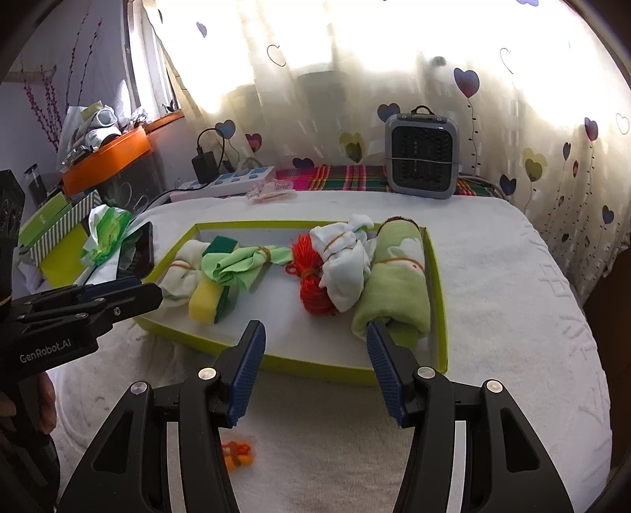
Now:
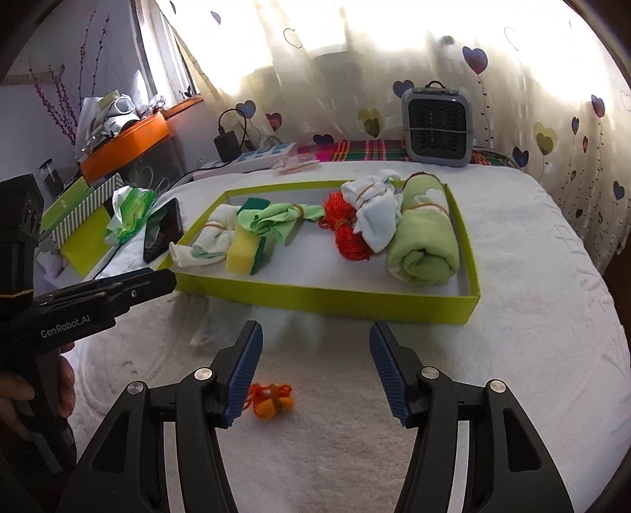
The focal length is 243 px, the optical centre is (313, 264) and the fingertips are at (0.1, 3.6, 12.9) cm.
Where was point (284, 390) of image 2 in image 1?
[242, 449]
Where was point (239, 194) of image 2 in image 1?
[209, 228]
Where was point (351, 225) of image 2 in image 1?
[317, 277]
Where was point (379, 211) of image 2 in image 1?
[346, 269]
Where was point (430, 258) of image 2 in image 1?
[398, 324]
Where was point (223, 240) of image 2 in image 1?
[188, 281]
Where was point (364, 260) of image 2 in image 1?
[329, 316]
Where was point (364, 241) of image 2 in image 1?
[329, 298]
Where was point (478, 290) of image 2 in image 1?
[447, 355]
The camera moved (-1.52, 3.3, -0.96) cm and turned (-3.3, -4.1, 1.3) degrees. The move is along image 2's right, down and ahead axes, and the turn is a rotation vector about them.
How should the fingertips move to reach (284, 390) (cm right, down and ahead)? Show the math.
Match in image 1: (242, 449)
Lens distortion: too large to triangulate
Depth: about 13.3 cm
Right of the camera: about -1.8 cm
Down from the camera: about 7.7 cm
Offset = (right, down, depth) - fingertips = (-1.8, 7.7, 13.3) - (0.1, 3.6, 12.9) = (-1.9, 4.1, 0.4) cm
Between the fingers? no
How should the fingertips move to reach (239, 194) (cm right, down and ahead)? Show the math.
Match in image 1: (209, 228)
Lens distortion: too large to triangulate
Depth: about 29.9 cm
Right of the camera: about -9.7 cm
Down from the camera: about -9.2 cm
Offset = (right, down, depth) - fingertips = (-9.7, -9.2, 29.9) - (0.1, 3.6, 12.9) = (-9.8, -12.8, 17.0) cm
Between the fingers? no
